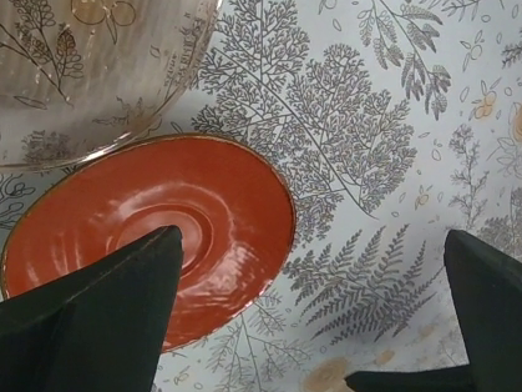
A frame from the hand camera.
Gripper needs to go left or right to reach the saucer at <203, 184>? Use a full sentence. Horizontally, the saucer at <203, 184> is offset from the gripper to the left.
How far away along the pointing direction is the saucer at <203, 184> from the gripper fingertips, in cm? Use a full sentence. The approach depth from the fingertips to the saucer at <203, 184> is about 4.5 centimetres.
